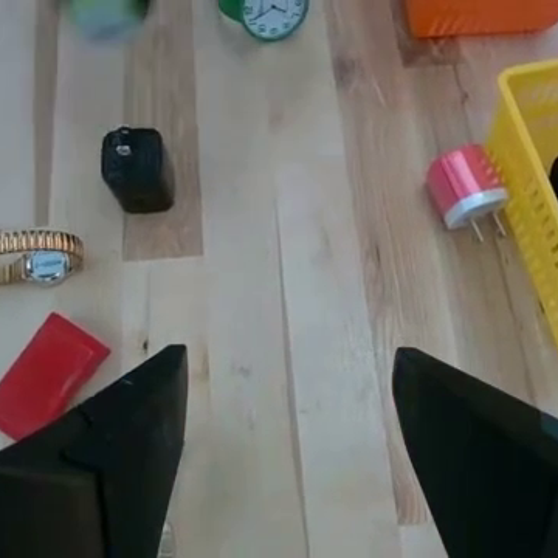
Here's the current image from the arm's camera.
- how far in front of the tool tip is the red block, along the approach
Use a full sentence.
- The gripper's remaining advance to be level with the red block is 12 centimetres.
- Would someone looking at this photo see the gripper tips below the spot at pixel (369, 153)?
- Yes.
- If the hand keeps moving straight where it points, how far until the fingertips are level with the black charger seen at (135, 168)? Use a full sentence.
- In the pointing direction, the distance still to close between the jaws and the black charger seen at (135, 168) is 17 centimetres.
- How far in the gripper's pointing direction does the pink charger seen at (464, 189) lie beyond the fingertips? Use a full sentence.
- Measured along the approach axis, the fingertips are short of the pink charger seen at (464, 189) by 17 centimetres.
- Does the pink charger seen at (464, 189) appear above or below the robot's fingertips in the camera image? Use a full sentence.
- The pink charger seen at (464, 189) appears above the robot's fingertips in the camera image.
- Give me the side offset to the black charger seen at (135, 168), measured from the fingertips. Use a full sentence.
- The side-to-side move that centers the gripper on the black charger seen at (135, 168) is 7 centimetres left.
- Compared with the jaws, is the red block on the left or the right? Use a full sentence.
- To grasp the red block, the jaws have to slide left.
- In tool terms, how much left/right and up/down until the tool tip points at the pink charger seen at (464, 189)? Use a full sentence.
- Aiming the tool tip at the pink charger seen at (464, 189) without moving forward requires 10 centimetres right and 1 centimetre up.
